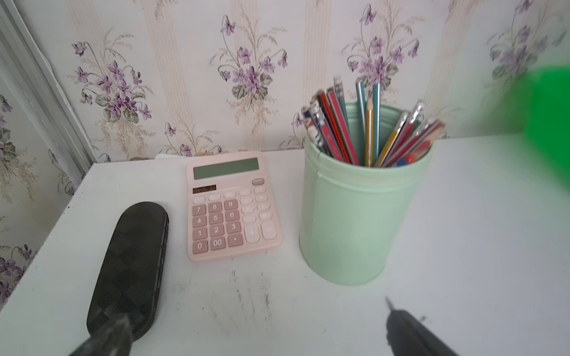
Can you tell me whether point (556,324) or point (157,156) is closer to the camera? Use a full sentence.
Comparing point (556,324) with point (157,156), the nearer to the camera is point (556,324).

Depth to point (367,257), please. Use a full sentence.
The scene depth at point (367,257) is 0.264 m.

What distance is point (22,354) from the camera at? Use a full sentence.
The distance from the camera to point (22,354) is 0.237 m.

